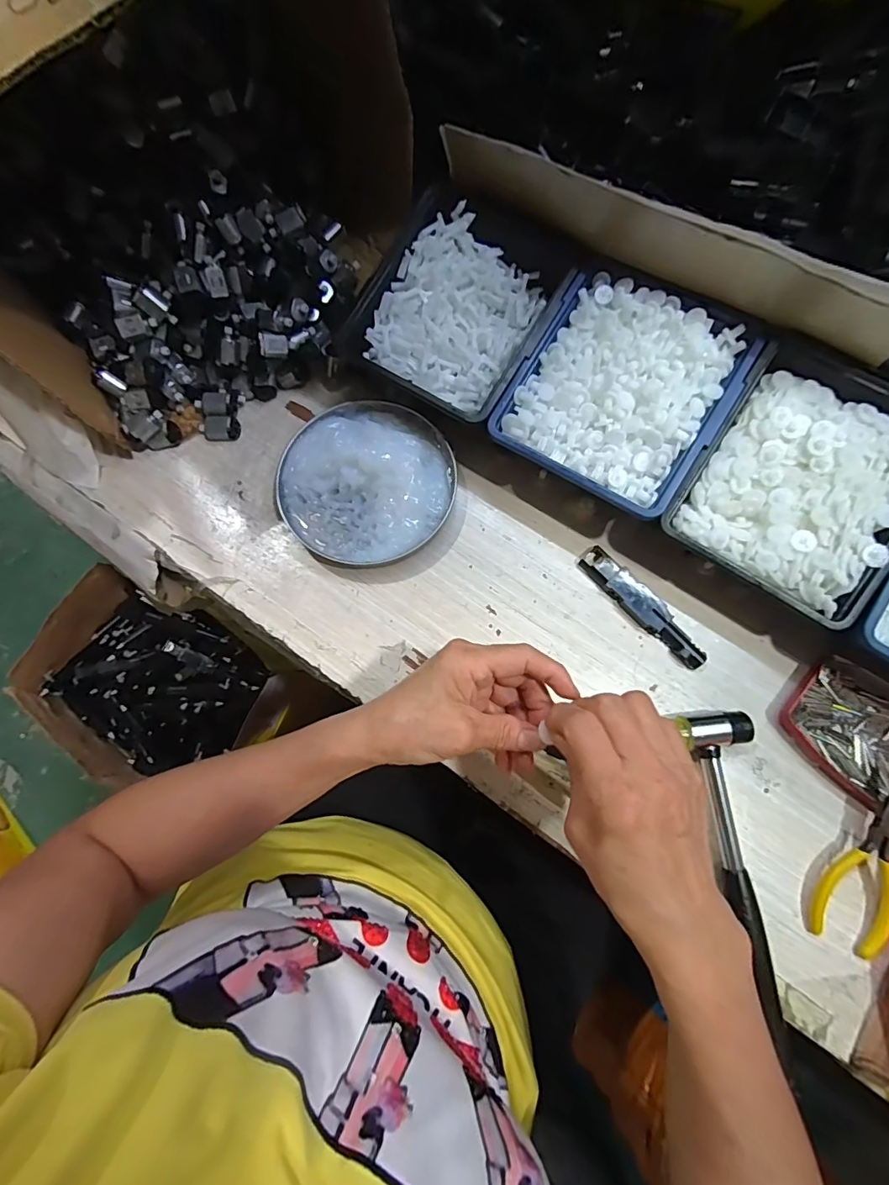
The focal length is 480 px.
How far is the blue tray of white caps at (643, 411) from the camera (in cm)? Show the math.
Endpoints: (675, 294), (572, 482)
True size ~ 15.9 cm
Size in the image = sqrt((675 - 572)**2 + (482 - 294)**2) = 214 px
Distance from the camera = focal length * true size / size in the image = 480 * 15.9 / 214 = 35.7 cm
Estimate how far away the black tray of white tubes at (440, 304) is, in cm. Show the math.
Endpoints: (512, 215), (406, 392)
True size ~ 16.7 cm
Size in the image = sqrt((512 - 406)**2 + (392 - 215)**2) = 206 px
Distance from the camera = focal length * true size / size in the image = 480 * 16.7 / 206 = 38.9 cm
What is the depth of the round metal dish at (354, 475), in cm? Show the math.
Endpoints: (274, 485), (456, 485)
True size ~ 15.2 cm
Size in the image = 456 - 274 = 182 px
Distance from the camera = focal length * true size / size in the image = 480 * 15.2 / 182 = 40.1 cm
